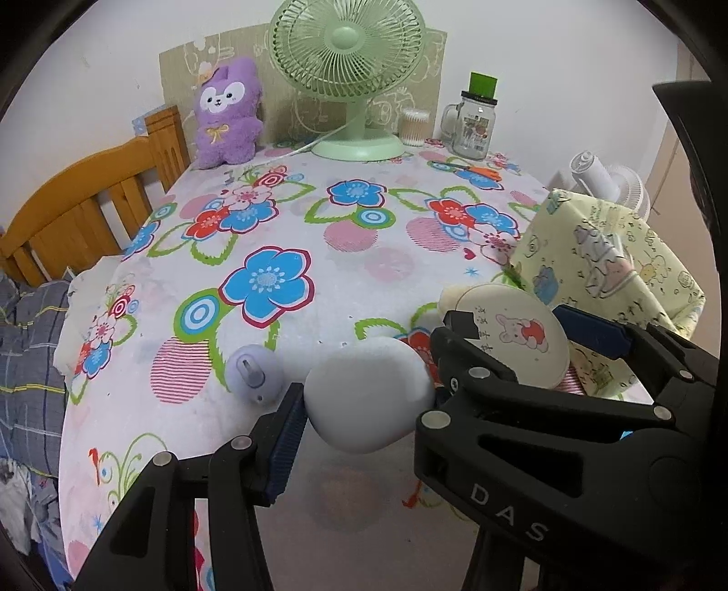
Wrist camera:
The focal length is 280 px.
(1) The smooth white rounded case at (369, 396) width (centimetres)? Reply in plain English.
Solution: Roughly 5.1 cm.
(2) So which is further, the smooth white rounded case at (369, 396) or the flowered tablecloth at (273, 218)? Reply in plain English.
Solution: It would be the flowered tablecloth.
